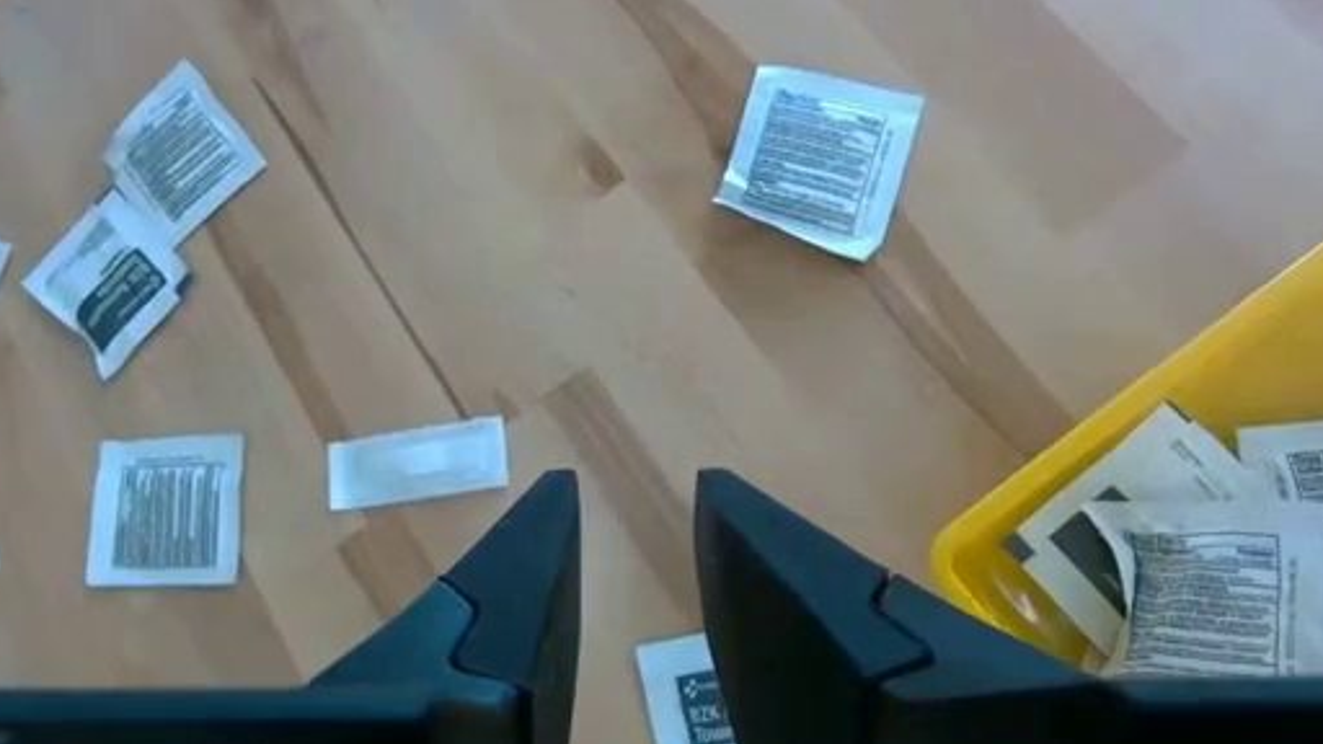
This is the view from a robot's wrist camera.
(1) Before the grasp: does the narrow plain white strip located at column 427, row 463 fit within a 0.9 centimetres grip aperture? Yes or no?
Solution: no
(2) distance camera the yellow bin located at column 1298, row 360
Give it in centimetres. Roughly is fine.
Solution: roughly 21 centimetres
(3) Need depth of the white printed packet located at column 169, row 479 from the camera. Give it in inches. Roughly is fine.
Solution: roughly 11 inches
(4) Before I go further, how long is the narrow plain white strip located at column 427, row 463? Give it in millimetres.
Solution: roughly 60 millimetres
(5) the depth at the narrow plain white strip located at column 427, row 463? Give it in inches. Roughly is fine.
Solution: roughly 11 inches
